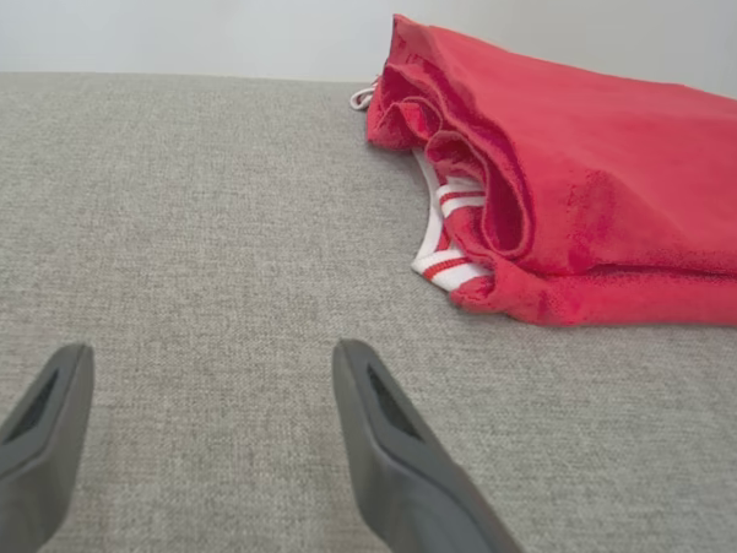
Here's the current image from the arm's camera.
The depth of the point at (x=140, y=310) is 149 millimetres.
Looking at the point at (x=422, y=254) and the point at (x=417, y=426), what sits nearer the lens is the point at (x=417, y=426).
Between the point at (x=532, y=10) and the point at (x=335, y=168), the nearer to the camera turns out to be the point at (x=335, y=168).
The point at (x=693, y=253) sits 182 millimetres from the camera.
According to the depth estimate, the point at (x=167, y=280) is 161 millimetres from the camera.
